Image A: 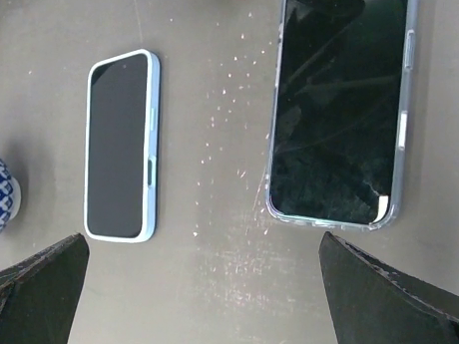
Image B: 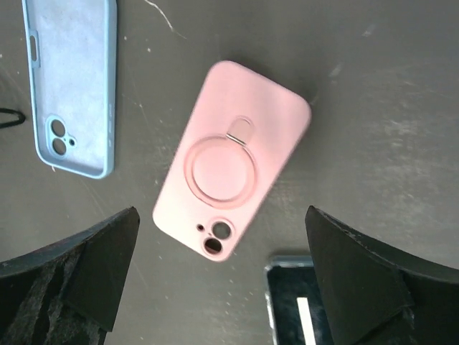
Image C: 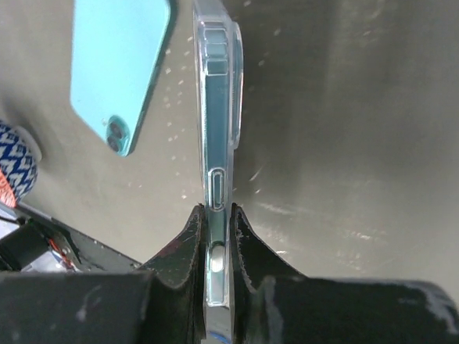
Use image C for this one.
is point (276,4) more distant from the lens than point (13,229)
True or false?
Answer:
False
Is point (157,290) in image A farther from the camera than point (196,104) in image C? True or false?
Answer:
True
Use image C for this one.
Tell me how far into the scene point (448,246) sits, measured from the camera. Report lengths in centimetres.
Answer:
14.5
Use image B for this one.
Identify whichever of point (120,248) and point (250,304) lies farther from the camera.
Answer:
point (250,304)
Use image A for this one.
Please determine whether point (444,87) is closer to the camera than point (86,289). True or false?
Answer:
True
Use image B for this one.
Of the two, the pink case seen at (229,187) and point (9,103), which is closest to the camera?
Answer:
pink case seen at (229,187)
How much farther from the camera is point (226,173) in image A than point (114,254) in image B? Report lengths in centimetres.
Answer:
15.5
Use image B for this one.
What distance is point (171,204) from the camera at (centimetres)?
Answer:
23.3
